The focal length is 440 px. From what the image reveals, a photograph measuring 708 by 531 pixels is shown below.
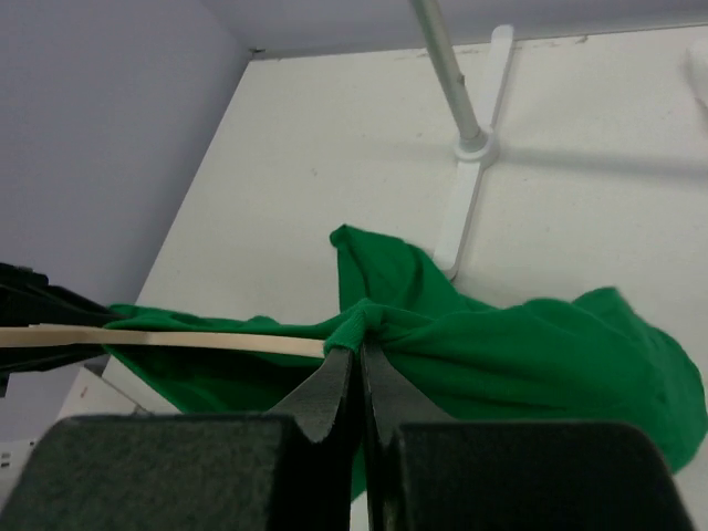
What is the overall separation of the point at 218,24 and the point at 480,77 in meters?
0.59

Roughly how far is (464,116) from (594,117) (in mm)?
164

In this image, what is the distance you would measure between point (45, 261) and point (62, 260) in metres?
0.03

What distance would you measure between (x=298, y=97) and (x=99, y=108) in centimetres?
34.5

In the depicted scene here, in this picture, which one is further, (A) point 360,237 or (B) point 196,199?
(B) point 196,199

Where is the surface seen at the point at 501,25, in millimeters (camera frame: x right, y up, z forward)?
(194, 343, 600)

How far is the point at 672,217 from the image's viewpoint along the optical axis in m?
0.45

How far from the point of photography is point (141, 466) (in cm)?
3.1

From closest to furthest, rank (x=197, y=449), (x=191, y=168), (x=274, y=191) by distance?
1. (x=197, y=449)
2. (x=274, y=191)
3. (x=191, y=168)

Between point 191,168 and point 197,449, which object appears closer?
point 197,449

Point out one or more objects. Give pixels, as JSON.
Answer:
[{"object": "t-shirt", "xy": [532, 353]}, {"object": "hanger", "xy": [166, 341]}]

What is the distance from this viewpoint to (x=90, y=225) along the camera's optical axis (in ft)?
2.53

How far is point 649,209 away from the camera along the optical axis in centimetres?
45.9

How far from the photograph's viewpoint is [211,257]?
2.513 feet

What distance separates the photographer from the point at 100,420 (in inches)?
1.33

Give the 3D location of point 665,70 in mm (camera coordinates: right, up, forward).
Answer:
(352, 235, 501)

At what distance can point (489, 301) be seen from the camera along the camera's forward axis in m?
0.51

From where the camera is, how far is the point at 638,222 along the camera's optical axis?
46.0 centimetres
